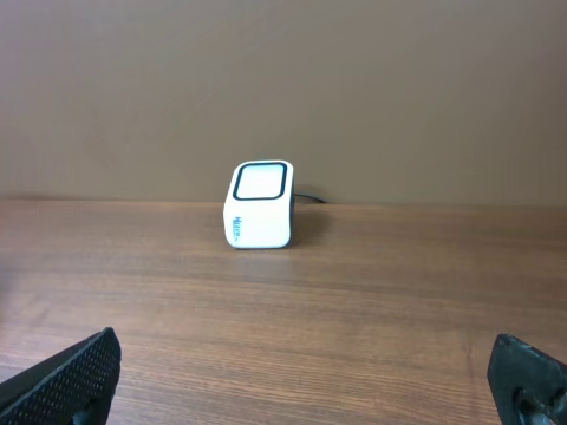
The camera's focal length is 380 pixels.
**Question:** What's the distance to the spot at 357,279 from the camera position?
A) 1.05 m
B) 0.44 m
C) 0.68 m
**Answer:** B

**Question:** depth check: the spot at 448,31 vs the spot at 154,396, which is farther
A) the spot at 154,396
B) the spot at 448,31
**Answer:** B

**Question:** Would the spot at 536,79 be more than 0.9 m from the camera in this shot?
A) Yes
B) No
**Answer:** B

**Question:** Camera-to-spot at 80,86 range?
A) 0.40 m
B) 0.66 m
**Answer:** B

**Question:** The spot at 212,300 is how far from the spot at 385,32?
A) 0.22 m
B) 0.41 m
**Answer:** B

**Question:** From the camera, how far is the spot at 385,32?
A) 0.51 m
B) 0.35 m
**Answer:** A

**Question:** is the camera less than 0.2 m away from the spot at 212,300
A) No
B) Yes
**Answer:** A

